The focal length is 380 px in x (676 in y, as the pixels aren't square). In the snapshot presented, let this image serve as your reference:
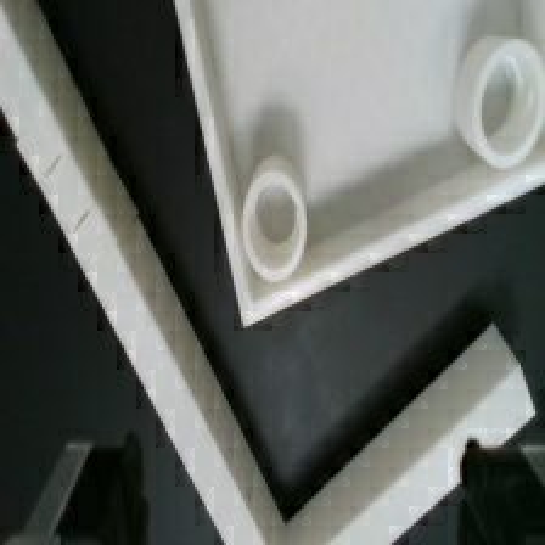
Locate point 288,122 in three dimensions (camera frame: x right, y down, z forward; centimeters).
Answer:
(0.6, -4.4, 20.8)

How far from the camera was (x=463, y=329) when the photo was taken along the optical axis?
0.758 feet

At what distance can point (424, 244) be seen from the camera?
220 mm

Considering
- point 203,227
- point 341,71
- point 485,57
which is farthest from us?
point 203,227

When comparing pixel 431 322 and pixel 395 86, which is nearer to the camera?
pixel 395 86

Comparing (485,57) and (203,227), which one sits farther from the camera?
(203,227)

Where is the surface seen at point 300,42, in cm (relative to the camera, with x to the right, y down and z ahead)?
(1.2, -6.6, 20.0)

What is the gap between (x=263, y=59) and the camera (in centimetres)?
20.2

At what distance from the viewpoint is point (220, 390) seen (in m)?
0.240

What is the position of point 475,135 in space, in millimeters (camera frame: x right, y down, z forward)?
(94, -35, 182)

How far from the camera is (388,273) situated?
224 millimetres

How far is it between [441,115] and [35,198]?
22.9 centimetres

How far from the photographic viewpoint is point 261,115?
0.682 ft

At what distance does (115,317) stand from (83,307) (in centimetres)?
4.4

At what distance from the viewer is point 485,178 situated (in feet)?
0.635

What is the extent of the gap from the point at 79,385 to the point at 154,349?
7.4 cm

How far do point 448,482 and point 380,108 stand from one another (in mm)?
125

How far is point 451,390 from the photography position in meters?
0.225

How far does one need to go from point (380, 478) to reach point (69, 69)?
217 millimetres

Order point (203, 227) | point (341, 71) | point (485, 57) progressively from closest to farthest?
point (485, 57), point (341, 71), point (203, 227)

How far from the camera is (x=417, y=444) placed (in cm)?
22.2

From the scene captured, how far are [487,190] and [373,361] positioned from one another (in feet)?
0.277

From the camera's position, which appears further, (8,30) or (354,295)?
(354,295)
